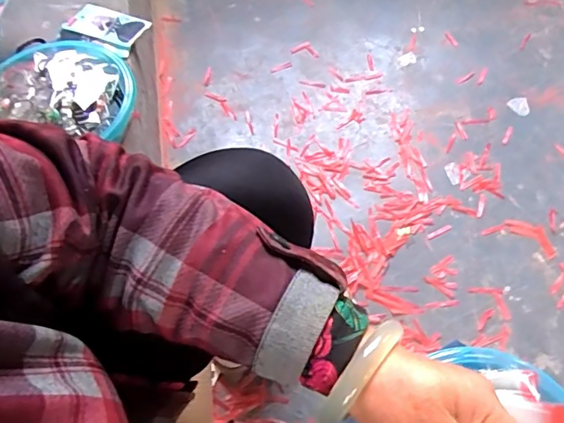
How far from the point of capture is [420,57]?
1.081 metres

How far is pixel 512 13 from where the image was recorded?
112.4cm

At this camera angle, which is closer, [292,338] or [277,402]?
[292,338]

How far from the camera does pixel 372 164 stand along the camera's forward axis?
3.121 feet

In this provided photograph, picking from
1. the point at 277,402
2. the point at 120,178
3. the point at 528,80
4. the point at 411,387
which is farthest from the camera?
the point at 528,80

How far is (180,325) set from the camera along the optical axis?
30.5cm

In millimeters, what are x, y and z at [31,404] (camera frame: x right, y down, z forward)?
(-115, 89, 235)

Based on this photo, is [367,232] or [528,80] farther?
[528,80]

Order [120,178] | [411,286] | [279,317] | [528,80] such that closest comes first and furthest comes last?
[279,317]
[120,178]
[411,286]
[528,80]

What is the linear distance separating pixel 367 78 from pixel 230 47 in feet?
1.087

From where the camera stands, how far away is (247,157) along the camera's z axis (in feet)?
1.361

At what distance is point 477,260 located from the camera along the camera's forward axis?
850 mm

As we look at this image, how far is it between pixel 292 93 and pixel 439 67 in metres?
0.344

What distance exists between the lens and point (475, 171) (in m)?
0.925

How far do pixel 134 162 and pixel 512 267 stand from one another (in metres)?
0.736

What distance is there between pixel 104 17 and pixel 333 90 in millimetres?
472

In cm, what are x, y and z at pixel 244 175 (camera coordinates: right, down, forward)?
(-2.9, -3.0, 39.1)

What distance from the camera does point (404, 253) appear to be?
86.1cm

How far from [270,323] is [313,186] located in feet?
2.154

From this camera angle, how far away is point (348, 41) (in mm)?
1120

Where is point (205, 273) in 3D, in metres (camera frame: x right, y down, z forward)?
(-0.046, 0.037, 0.300)

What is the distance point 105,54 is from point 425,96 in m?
0.644
